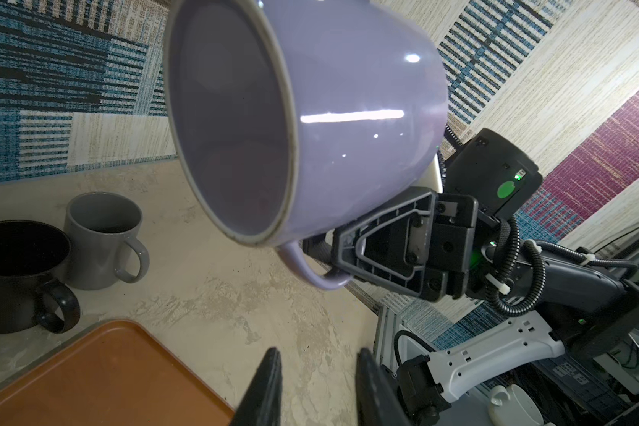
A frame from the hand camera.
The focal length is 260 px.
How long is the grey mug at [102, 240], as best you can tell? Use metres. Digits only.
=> 0.135
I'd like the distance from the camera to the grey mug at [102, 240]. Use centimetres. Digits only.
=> 33.5
